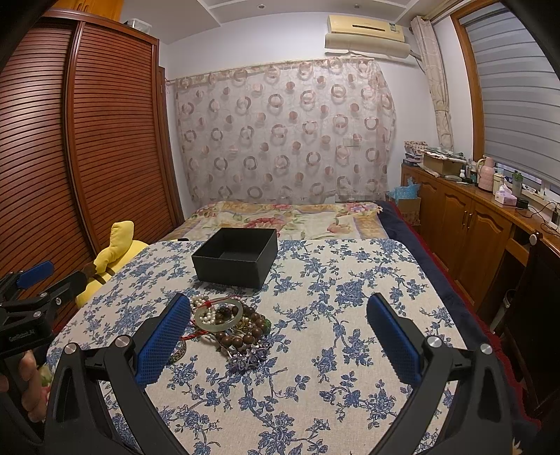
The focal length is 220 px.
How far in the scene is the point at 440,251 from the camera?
1364mm

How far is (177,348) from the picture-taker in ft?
0.812

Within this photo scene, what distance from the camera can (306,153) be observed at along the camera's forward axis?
2068mm

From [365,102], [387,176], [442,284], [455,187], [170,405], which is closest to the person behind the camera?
[170,405]

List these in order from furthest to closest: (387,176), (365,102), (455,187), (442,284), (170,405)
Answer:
(387,176) → (365,102) → (455,187) → (442,284) → (170,405)

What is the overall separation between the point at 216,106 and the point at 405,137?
6.723 ft

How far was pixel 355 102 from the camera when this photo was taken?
175.7 cm

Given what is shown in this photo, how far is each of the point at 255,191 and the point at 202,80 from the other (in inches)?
56.09

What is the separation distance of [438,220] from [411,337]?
1807mm

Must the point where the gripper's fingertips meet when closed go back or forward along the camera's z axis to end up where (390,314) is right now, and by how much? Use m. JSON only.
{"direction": "back", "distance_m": 0.047}

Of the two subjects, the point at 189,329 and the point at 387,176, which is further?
the point at 387,176

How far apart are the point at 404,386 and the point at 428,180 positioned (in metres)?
1.881

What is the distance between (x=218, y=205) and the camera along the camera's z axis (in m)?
1.561

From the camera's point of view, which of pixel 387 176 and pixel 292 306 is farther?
pixel 387 176

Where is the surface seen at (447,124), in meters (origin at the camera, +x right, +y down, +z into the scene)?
(1.605, -1.065, 1.356)

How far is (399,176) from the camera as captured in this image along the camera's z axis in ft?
6.689

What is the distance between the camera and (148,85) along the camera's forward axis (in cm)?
95.6

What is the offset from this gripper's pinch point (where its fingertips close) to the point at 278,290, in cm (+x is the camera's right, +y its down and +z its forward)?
(-0.2, 5.6, 22.8)

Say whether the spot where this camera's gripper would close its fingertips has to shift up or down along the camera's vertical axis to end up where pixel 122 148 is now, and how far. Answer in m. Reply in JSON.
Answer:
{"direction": "up", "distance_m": 0.511}

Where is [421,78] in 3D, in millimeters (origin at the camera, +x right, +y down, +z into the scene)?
(1567, -1730, 1477)

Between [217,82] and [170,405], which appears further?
[217,82]

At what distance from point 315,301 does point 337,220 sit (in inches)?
41.08

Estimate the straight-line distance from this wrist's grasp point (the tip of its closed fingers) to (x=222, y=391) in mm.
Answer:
167

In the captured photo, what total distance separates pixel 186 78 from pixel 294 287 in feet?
8.290

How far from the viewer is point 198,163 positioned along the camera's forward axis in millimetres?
2198

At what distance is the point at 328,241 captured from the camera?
0.500 m

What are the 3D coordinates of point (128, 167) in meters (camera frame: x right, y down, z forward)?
(-0.836, -0.380, 0.940)
